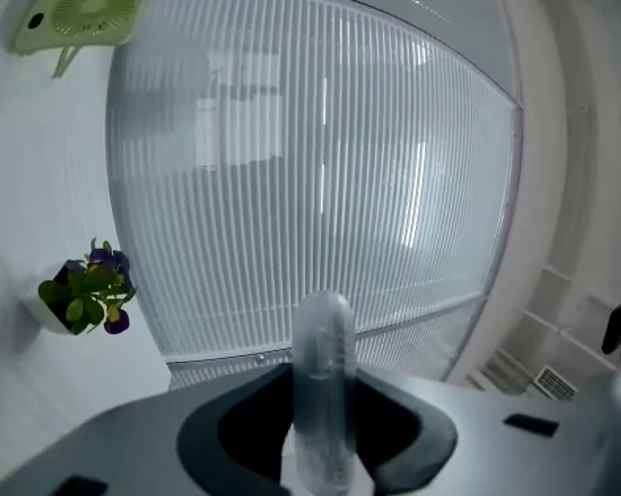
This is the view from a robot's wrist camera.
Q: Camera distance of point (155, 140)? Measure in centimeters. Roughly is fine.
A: Roughly 35 centimeters.
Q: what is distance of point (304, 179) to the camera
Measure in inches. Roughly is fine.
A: The depth is 18 inches.
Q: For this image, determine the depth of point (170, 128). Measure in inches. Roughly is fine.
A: 14 inches from the camera.
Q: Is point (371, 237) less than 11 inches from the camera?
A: no
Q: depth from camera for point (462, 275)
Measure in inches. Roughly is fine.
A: Point (462, 275) sits about 29 inches away.
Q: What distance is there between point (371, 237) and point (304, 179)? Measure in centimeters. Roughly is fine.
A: approx 25 centimeters
